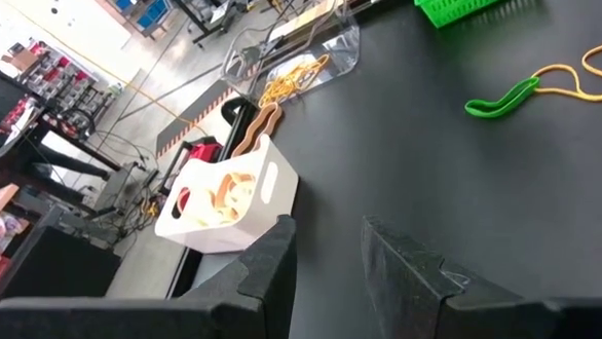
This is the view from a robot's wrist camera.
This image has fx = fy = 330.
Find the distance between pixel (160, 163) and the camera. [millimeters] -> 3176 millimeters
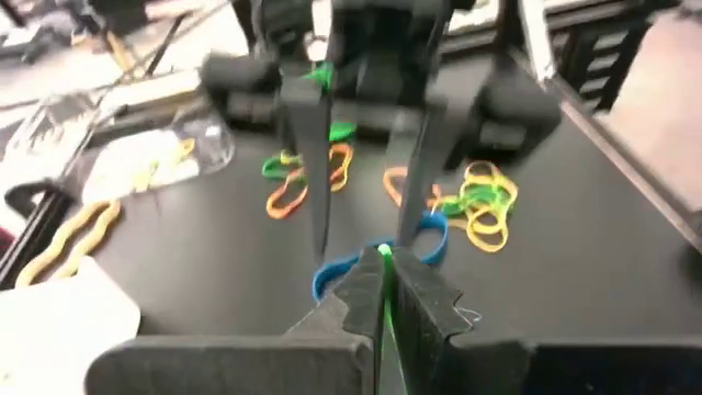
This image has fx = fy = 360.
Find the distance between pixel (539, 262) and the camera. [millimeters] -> 328 millimeters
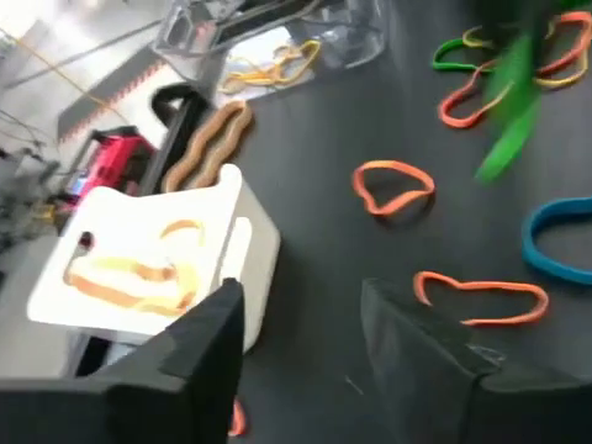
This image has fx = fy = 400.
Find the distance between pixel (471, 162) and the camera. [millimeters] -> 313 millimeters
